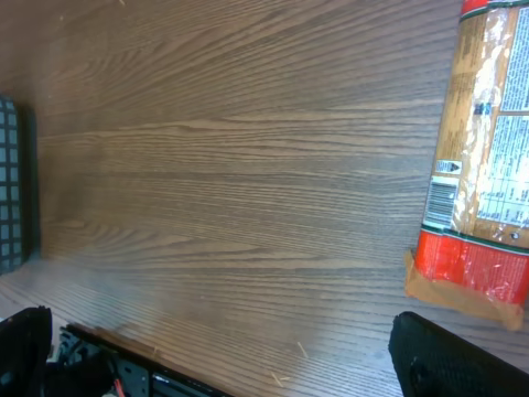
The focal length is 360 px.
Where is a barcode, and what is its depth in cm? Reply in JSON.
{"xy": [443, 185], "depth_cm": 30.2}
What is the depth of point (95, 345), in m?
0.602
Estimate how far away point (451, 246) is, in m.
0.295
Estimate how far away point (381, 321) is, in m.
0.362
